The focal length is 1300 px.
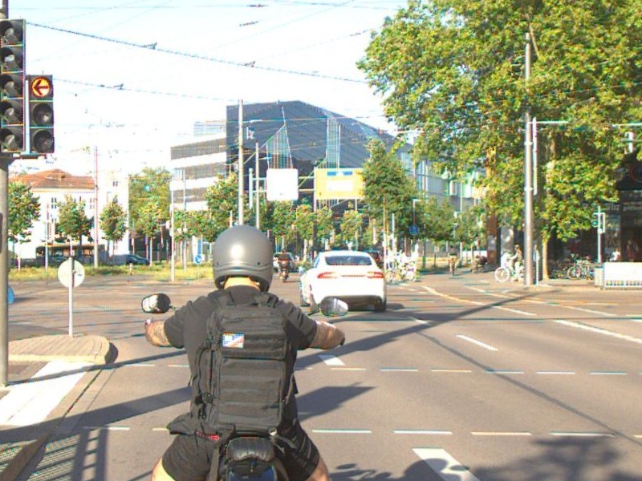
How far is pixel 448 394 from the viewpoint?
14223 mm

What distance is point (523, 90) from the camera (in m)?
61.2

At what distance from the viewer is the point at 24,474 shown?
28.4 feet

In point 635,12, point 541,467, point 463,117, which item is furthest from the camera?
point 463,117

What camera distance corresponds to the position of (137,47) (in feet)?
88.8

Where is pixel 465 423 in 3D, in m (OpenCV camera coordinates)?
(1.30, 1.58, 11.81)

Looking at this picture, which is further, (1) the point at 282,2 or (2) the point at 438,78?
(2) the point at 438,78

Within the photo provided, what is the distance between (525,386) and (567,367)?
9.32 feet

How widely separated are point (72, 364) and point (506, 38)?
48.4 m

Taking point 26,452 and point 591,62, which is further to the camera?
point 591,62

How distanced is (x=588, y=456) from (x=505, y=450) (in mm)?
641

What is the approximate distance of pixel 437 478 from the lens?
889 cm

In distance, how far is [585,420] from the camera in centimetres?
1221

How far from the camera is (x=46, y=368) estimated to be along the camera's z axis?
52.5ft

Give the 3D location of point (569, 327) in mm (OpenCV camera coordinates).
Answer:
(4918, 1646, 26138)

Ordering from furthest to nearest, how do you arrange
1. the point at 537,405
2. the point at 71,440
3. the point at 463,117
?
the point at 463,117
the point at 537,405
the point at 71,440

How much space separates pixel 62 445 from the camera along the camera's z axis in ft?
32.5

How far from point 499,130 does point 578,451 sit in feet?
191

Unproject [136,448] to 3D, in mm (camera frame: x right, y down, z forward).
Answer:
(-1412, 1521, 9839)

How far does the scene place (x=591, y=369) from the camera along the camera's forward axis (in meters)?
17.6

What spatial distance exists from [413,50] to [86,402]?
54.2 m

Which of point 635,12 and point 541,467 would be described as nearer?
point 541,467

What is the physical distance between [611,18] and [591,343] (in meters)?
42.2
